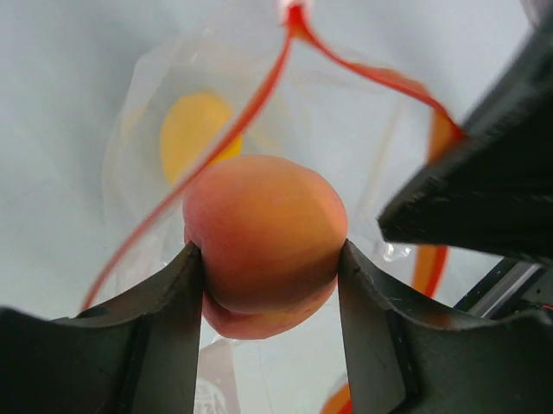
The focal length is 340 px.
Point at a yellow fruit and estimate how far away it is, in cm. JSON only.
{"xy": [196, 129], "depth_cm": 31.0}
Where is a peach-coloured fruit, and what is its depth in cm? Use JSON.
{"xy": [264, 228], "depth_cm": 11.8}
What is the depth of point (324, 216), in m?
0.127
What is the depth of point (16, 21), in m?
0.260
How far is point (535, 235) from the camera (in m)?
0.108
